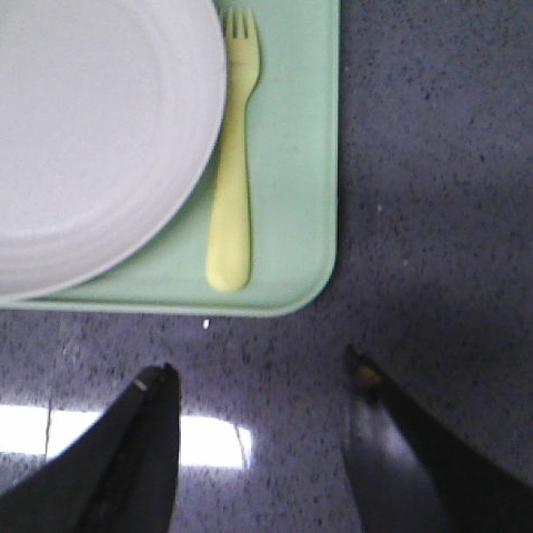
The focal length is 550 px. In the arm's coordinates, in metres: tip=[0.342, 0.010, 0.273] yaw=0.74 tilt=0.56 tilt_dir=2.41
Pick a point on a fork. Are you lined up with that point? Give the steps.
Fork: pixel (231, 167)
Going straight down, the gripper lands at: (280, 379)
Error right in the image ≈ -0.023 m
Error up in the image ≈ 0.107 m
Image right, in the arm's axes = (cos(yaw), sin(yaw)) = (cos(0.74), sin(0.74)) = (0.738, 0.674)
Image up, in the arm's axes = (-sin(yaw), cos(yaw)) = (-0.674, 0.738)
Move = error right × image right + error up × image up = -0.023 × (0.738, 0.674) + 0.107 × (-0.674, 0.738) = (-0.089, 0.063) m
Target = tip + move = (0.342, 0.010) + (-0.089, 0.063) = (0.253, 0.073) m
Length of the move = √((-0.089)² + 0.063²) = 0.109 m
Lined up (within 0.02 m)? 0.109 ≥ 0.02, so no
